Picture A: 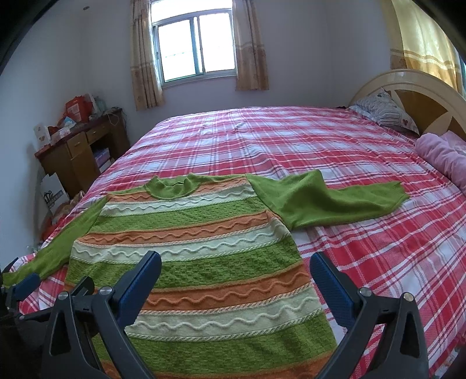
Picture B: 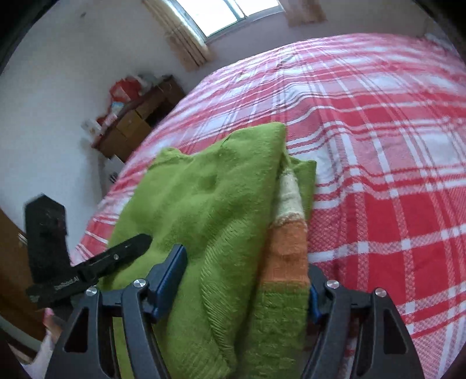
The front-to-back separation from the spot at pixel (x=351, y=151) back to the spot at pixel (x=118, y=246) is 21 mm.
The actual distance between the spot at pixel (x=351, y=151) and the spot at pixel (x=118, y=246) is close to 210 mm.
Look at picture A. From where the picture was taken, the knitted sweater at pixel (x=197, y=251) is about 257 mm away.
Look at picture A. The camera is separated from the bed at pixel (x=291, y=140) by 600 mm.
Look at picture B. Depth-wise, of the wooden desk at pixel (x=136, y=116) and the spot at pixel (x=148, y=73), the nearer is the wooden desk at pixel (x=136, y=116).
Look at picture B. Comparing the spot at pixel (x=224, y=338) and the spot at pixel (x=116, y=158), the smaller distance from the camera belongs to the spot at pixel (x=224, y=338).
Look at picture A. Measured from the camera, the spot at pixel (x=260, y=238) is 265 mm away.
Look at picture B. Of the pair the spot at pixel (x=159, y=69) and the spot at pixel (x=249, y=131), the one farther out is the spot at pixel (x=159, y=69).
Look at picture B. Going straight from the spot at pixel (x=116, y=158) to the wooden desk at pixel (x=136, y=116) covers 468 mm.
